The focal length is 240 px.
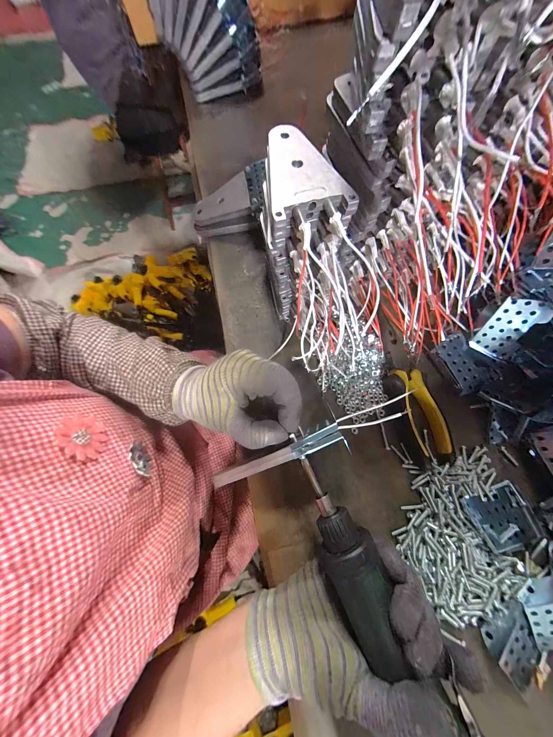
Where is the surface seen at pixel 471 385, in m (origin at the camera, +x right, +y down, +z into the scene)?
(0.220, 0.019, 0.269)

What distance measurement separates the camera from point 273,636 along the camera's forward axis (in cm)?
18.3

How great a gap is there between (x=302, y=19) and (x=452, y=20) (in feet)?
2.466

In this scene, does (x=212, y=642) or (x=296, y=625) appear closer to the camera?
(x=296, y=625)

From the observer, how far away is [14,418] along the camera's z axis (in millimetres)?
168

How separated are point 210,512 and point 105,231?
5.975 feet

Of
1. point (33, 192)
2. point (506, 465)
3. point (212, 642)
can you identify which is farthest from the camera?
point (33, 192)

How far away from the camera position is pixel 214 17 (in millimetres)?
369

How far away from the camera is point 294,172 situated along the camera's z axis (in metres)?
0.188

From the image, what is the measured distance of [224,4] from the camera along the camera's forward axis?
0.360 metres

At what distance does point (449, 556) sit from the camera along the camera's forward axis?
0.216 m

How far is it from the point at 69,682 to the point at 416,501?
28.4 centimetres

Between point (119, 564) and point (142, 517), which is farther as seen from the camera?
point (142, 517)

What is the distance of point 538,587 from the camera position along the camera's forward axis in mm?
204

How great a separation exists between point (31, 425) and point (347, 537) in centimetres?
24.5

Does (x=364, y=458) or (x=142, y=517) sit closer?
(x=142, y=517)

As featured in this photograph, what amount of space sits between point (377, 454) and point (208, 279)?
1099 mm

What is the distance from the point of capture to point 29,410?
0.590 feet

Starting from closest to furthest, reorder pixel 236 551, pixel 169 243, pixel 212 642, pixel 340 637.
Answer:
1. pixel 340 637
2. pixel 212 642
3. pixel 236 551
4. pixel 169 243

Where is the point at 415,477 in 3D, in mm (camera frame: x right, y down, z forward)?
(144, 114, 248)

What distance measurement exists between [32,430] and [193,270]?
108.3 centimetres

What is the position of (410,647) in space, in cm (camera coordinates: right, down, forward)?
(8.2, 17.1, 14.6)

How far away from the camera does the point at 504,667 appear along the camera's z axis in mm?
192
